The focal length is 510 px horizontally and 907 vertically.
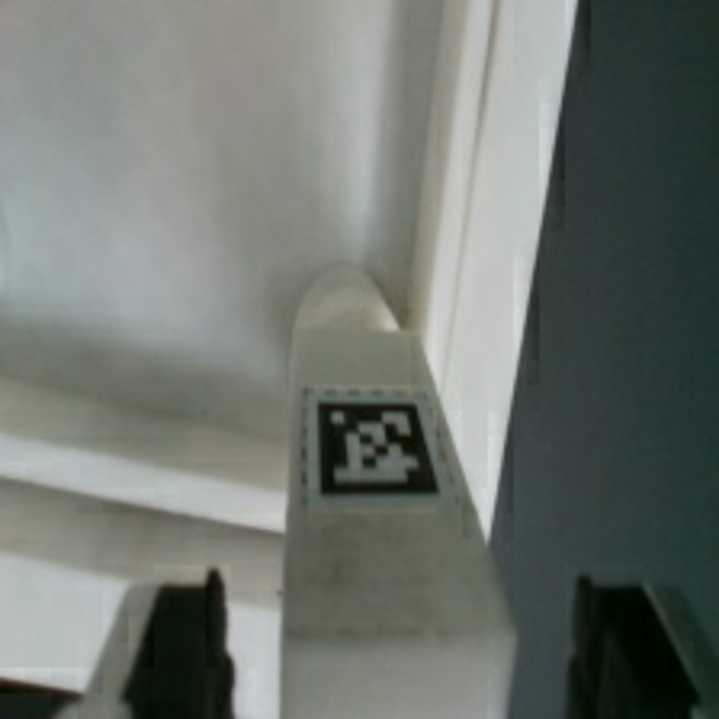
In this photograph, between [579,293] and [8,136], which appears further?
[579,293]

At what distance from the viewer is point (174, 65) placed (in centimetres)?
14.6

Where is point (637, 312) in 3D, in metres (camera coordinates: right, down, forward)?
(0.099, -0.008, 0.184)

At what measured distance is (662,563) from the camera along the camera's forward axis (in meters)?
0.199

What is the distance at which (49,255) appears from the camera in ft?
0.482

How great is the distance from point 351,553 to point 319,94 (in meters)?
0.100

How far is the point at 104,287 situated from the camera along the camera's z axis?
5.91 inches

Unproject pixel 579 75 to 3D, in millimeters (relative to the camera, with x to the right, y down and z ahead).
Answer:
(72, -52, 170)

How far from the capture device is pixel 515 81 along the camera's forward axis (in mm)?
136

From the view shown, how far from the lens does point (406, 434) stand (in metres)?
0.096

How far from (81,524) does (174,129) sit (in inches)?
2.66

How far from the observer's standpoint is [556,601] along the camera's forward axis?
0.632 ft

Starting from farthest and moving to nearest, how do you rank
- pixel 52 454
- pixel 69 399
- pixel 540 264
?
1. pixel 540 264
2. pixel 69 399
3. pixel 52 454

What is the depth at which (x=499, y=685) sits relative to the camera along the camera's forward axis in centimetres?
6.9

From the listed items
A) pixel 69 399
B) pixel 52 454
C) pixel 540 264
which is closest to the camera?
pixel 52 454

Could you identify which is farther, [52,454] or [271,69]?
[271,69]

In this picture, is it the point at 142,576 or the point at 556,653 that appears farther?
the point at 556,653

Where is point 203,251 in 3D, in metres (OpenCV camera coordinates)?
(-0.049, -0.017, 0.153)

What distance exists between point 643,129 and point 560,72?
0.191 feet

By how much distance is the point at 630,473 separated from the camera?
19.2 centimetres

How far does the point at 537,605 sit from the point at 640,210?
0.291 ft

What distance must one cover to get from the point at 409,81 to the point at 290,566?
110mm

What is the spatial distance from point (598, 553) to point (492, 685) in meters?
0.145
